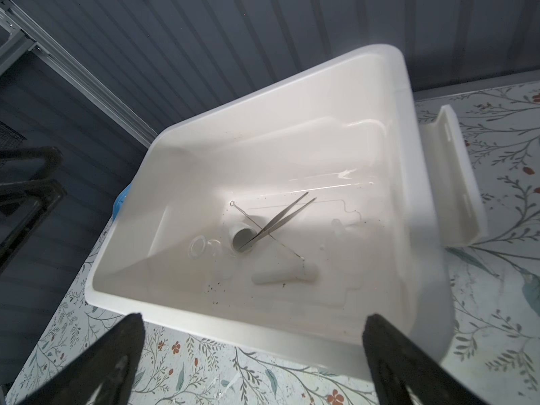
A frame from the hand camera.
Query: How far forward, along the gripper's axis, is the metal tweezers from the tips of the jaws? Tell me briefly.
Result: The metal tweezers is 25.2 cm ahead.
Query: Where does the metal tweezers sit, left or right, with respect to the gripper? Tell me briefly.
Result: Hmm, right.
